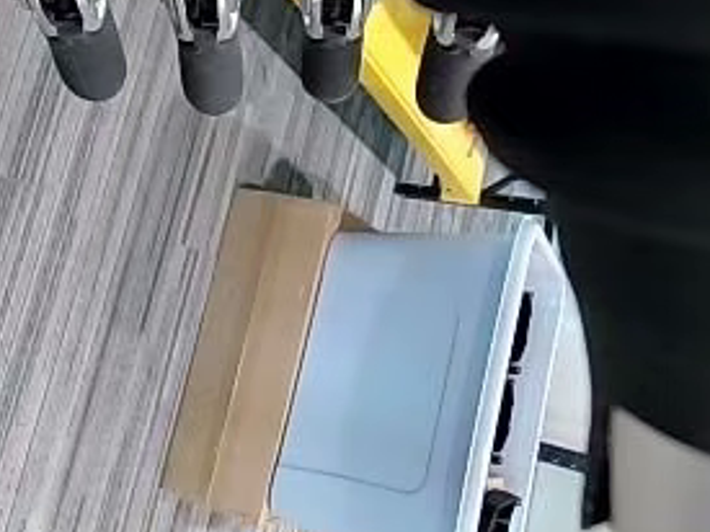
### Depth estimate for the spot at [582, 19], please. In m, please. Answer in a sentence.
Along the camera's viewing axis, the spot at [582, 19] is 0.058 m out.

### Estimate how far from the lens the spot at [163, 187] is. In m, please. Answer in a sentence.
Relative to the camera, the spot at [163, 187] sits at a depth of 0.830 m.

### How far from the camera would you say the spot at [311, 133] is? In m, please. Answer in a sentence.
The picture puts the spot at [311, 133] at a depth of 1.073 m.

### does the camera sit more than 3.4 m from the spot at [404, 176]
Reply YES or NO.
NO

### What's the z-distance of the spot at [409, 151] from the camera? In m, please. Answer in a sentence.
The estimated depth of the spot at [409, 151] from the camera is 1.363 m.

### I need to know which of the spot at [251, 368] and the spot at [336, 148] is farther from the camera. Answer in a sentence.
In terms of distance to the camera, between the spot at [251, 368] and the spot at [336, 148] the larger belongs to the spot at [336, 148].

